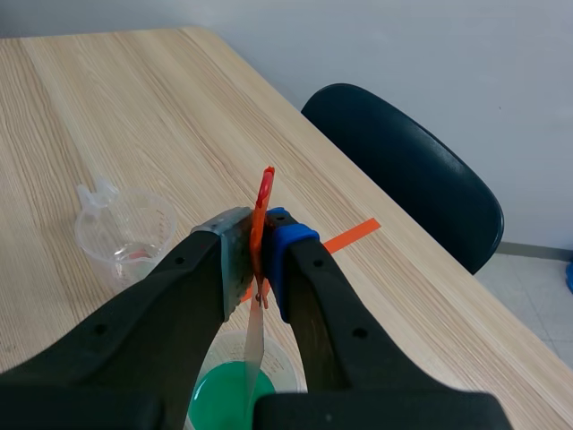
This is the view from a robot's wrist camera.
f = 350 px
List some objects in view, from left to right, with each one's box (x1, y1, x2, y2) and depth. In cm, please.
clear plastic measuring cup: [75, 177, 176, 292], 43.5 cm
cup with green liquid: [185, 331, 299, 430], 31.7 cm
orange tape strip: [241, 218, 381, 303], 50.2 cm
blue object: [267, 208, 320, 322], 10.4 cm
dark chair: [302, 84, 504, 274], 58.8 cm

